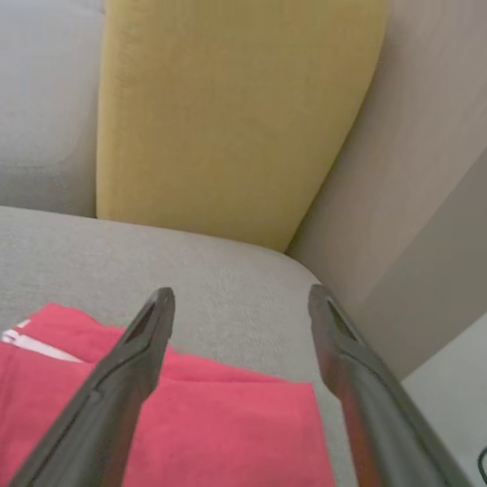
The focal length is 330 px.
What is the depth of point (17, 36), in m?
0.607
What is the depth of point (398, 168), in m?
0.379
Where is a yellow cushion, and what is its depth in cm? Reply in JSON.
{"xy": [237, 75], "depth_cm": 33.5}
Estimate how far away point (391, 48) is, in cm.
39.6
